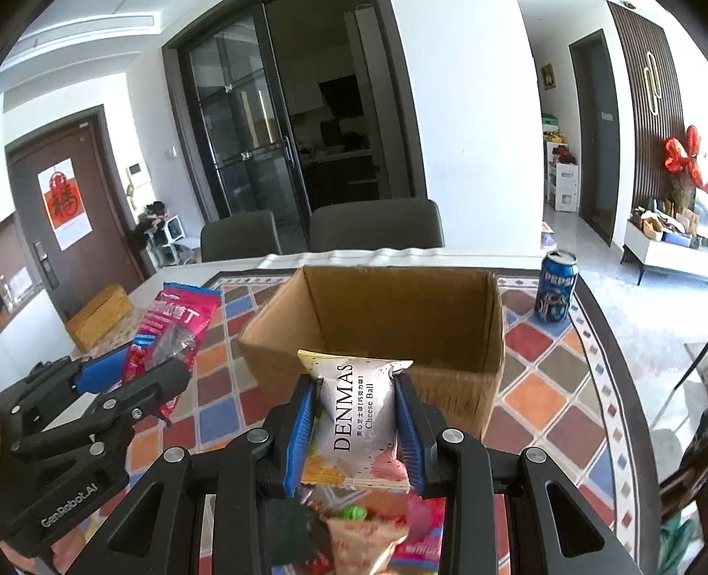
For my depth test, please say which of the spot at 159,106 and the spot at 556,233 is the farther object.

the spot at 556,233

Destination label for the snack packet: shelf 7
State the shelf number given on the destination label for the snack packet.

The snack packet should go to shelf 7.

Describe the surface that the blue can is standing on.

It is a table covered with a multicoloured diamond tile pattern and a dark border.

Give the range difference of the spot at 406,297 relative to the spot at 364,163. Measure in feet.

-9 ft

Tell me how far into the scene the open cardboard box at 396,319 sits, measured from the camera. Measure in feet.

1 ft

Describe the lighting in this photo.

The room is brightly lit, with the white walls looking washed out in places.

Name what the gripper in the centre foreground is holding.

A DENMAS cheese ball packet

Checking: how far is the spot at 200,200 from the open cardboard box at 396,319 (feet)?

6 ft

